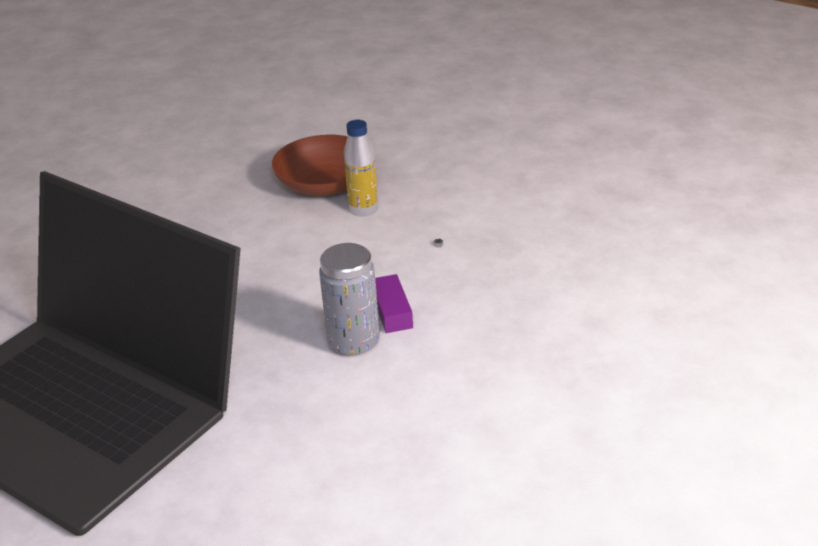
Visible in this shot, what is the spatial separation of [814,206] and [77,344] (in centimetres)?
107.7

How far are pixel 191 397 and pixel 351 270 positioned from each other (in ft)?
0.82

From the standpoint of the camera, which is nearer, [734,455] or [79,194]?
[734,455]

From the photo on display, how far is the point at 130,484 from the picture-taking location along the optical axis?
1.27 m

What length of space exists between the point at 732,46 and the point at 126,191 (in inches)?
45.71

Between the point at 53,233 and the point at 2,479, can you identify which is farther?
the point at 53,233

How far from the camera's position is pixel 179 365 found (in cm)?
138.9

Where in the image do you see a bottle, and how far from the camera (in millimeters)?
(360,170), 1682 millimeters

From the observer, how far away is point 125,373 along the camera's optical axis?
4.697 feet

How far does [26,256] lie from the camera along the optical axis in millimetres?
1684

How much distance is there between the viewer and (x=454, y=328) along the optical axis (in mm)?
1493

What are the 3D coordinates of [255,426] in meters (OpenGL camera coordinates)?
(-0.184, -0.183, -1.358)

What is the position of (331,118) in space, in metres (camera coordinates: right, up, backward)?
(-0.137, 0.273, -1.998)

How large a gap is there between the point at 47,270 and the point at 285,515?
1.657ft

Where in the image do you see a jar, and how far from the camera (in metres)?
(349, 299), 1.399 metres

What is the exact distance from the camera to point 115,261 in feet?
4.64

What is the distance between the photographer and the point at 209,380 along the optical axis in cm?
136.4

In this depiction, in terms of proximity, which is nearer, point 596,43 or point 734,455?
point 734,455

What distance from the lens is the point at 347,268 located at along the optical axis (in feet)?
4.53
